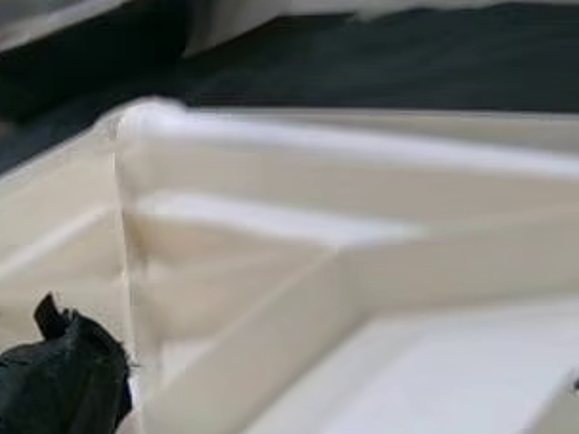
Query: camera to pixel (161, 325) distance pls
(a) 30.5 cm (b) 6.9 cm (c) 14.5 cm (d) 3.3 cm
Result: a
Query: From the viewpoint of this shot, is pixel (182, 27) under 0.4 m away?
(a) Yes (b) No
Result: b
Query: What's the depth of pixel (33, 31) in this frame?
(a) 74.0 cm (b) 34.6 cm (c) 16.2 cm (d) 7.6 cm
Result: a
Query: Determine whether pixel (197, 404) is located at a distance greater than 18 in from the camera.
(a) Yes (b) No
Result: b
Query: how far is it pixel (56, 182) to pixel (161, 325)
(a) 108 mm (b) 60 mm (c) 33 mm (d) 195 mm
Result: d
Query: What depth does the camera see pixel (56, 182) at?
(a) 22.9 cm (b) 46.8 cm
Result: b
